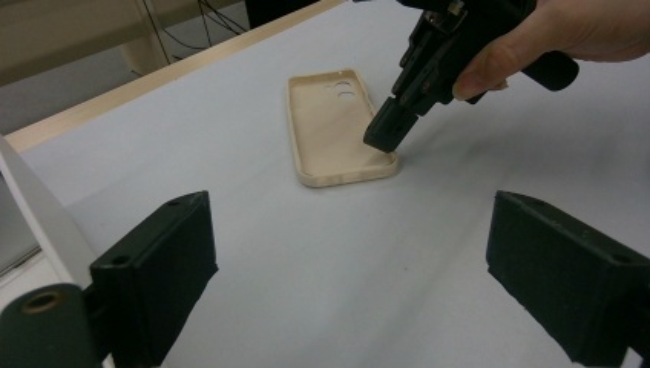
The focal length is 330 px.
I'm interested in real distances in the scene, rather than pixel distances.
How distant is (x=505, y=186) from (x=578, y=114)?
0.451 ft

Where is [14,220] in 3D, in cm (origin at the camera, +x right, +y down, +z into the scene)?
(-20.5, 2.4, 21.9)

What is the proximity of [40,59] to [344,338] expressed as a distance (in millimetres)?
1684

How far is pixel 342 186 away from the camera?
0.864 feet

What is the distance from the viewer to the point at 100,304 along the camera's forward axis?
0.209 ft

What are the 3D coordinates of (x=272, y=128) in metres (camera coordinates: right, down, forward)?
(-0.051, -0.055, 0.326)

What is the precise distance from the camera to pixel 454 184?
257mm

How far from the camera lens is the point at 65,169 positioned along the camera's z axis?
0.297 metres

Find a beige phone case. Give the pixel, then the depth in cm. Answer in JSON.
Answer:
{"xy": [338, 126], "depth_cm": 31.8}

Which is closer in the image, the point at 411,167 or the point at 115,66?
the point at 411,167

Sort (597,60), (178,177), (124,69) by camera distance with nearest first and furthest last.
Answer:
(597,60)
(178,177)
(124,69)

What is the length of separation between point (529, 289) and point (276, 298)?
0.481ft

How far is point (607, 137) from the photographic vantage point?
28.7cm

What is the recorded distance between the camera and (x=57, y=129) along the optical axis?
39.0 centimetres

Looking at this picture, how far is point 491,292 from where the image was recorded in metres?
0.194

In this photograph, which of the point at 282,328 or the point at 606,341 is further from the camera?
the point at 282,328

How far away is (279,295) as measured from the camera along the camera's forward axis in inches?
7.86

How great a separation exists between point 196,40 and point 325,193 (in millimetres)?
2244
